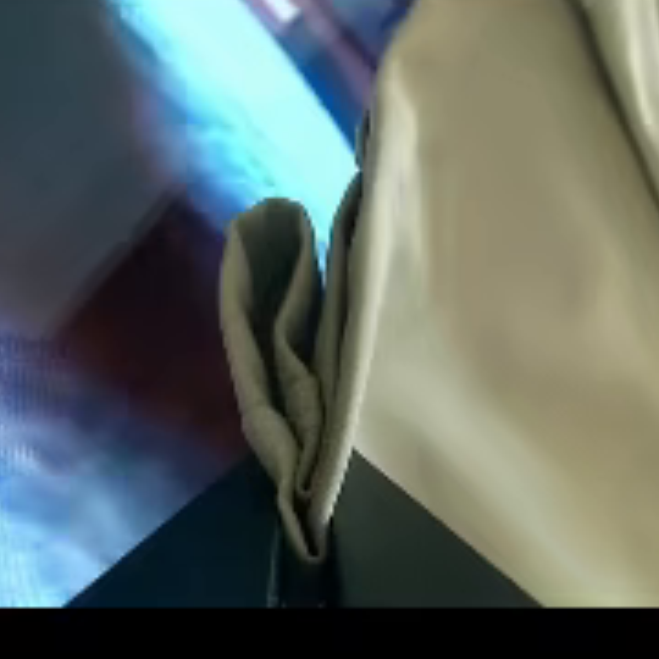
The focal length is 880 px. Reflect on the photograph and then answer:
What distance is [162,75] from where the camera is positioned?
17.4 cm

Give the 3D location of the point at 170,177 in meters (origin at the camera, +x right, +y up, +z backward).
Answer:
(-0.032, 0.031, -0.178)

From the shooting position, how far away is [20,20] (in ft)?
0.518

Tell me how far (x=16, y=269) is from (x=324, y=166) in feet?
0.240

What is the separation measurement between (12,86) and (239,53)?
4.9cm

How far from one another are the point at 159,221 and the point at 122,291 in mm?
16

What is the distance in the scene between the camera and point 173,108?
176mm

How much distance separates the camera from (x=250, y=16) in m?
0.184

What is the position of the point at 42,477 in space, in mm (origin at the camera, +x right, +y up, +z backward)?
(-57, -29, -171)

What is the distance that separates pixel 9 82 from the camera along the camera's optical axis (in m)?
0.158

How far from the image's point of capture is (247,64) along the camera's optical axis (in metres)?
0.185

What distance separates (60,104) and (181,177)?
0.093 feet

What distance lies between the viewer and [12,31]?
0.516 feet

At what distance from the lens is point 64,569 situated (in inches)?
6.98

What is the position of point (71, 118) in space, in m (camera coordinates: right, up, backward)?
(-0.049, 0.040, -0.165)

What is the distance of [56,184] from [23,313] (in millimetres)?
25

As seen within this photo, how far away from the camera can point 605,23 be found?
0.248 metres
